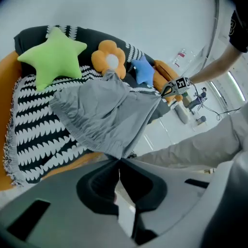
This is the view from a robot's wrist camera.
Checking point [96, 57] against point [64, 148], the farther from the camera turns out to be point [96, 57].
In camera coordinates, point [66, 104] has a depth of 0.205 meters.
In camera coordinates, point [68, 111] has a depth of 0.211 meters.
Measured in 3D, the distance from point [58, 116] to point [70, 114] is 0.043 meters.
